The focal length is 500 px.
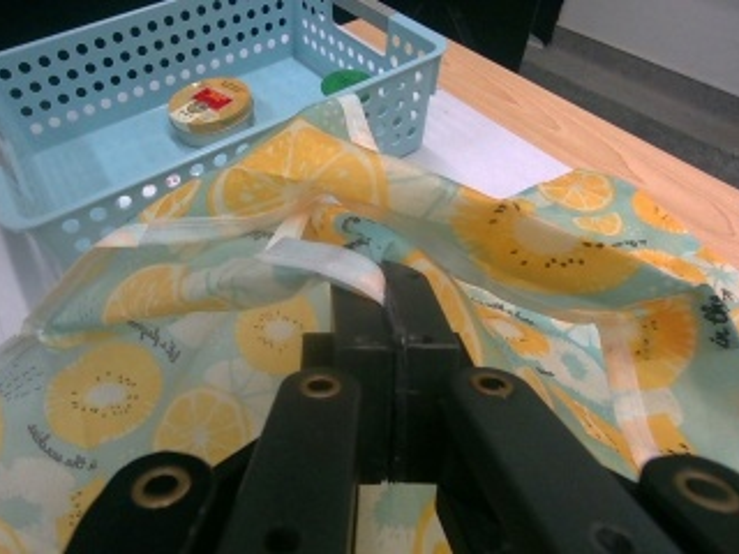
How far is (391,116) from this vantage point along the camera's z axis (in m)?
0.351

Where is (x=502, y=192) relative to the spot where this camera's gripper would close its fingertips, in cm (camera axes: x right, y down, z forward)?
(9.6, -6.7, 25.9)

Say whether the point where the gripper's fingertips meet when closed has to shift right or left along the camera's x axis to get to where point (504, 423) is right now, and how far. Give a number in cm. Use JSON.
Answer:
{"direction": "right", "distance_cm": 1.7}

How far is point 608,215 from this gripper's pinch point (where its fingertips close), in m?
0.268

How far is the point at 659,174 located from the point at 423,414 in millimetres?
407

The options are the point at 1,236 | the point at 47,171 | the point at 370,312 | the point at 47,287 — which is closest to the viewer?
the point at 370,312

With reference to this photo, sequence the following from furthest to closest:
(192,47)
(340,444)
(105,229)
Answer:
(192,47) → (105,229) → (340,444)

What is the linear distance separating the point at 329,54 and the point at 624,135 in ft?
0.873

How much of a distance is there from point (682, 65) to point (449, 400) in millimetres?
1781

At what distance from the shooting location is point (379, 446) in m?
0.082

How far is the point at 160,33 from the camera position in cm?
41.0

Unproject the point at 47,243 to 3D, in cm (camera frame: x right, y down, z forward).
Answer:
(-17.1, -1.8, 25.2)

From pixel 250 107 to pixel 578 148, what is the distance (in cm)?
27.4

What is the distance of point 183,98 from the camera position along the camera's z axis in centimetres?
40.5

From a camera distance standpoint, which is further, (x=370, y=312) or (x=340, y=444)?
(x=370, y=312)

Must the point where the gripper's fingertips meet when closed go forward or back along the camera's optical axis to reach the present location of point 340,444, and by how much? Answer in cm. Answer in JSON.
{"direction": "back", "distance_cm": 5.3}

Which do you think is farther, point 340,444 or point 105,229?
point 105,229

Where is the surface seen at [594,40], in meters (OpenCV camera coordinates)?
(0.716, -0.758, 1.659)

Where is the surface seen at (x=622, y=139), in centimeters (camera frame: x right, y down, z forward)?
(21.2, -11.6, 44.0)

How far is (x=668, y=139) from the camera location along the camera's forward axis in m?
1.433

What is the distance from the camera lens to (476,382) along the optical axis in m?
0.074

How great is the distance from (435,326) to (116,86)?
43.3 centimetres

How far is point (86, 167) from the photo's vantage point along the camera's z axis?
38.9 cm

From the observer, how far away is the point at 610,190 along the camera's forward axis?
13.63 inches

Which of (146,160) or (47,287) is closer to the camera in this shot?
(47,287)

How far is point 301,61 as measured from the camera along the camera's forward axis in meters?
0.484
